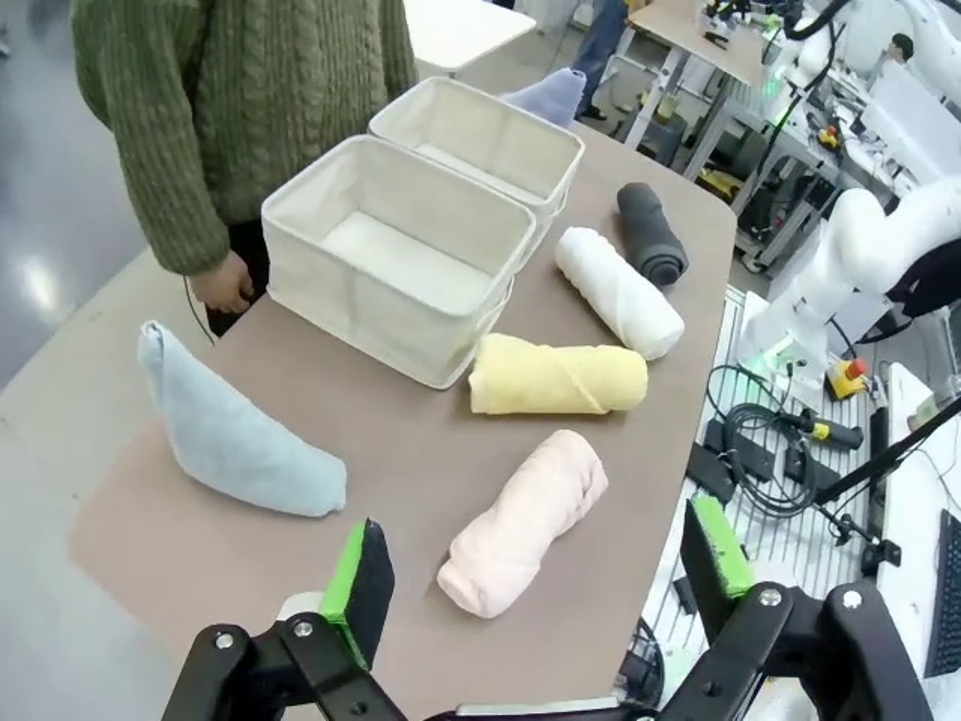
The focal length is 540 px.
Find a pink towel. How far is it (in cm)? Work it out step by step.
Location: (551, 491)
Edges: (497, 500), (548, 545)
Apparent size = sqrt((548 - 497)**2 + (545 - 500)**2) = 68 px
Actual size ~ 6.7 cm
Depth = focal length * actual size / apparent size = 540 * 6.7 / 68 = 53.2 cm
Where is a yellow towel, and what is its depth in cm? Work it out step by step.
Location: (518, 376)
Edges: (557, 349), (557, 412)
Apparent size = 412 - 349 = 63 px
Actual size ~ 7.6 cm
Depth = focal length * actual size / apparent size = 540 * 7.6 / 63 = 65.1 cm
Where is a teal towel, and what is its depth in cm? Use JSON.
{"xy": [228, 443], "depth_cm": 44.9}
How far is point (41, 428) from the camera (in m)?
1.279
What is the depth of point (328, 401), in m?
0.616
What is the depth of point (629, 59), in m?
3.971
